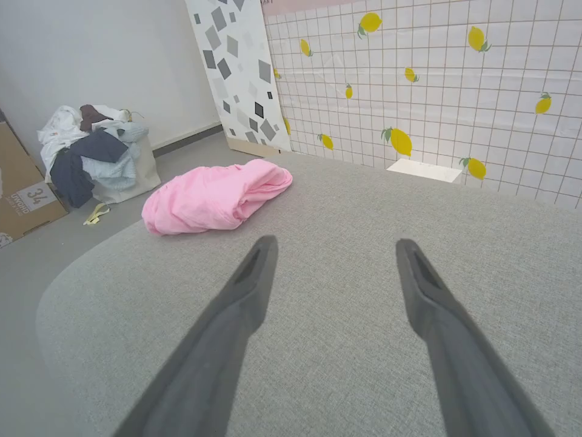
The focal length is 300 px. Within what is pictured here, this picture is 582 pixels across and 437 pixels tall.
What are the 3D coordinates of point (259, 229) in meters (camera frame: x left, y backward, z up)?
(0.041, -0.419, -0.015)

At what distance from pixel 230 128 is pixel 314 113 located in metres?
0.682

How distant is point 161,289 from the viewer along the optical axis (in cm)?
37.4

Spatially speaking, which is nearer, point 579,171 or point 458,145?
point 579,171

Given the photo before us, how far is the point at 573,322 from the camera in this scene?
0.702 feet

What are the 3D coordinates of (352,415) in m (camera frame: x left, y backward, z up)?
(-0.044, -0.210, -0.141)

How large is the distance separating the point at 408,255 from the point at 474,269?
238mm

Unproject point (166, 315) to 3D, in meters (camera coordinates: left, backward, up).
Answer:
(0.132, -0.339, -0.105)

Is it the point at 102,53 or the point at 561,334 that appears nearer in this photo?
the point at 561,334

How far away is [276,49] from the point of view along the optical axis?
46.34 inches

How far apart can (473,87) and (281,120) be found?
81.9cm

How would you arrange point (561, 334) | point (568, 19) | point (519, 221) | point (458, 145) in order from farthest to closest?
point (458, 145)
point (568, 19)
point (519, 221)
point (561, 334)

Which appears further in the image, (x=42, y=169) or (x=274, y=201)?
(x=42, y=169)

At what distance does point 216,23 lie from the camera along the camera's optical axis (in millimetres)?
1351

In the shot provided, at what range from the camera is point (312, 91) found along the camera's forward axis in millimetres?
1150

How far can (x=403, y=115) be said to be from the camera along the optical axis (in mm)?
929

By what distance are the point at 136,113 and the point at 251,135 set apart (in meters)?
0.759

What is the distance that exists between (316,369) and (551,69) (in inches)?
32.42

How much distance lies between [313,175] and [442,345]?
0.474 m

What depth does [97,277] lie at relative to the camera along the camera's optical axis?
1.418 feet

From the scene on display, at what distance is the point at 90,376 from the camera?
1.034ft

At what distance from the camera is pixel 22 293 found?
44.85 inches

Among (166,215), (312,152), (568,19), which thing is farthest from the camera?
(312,152)
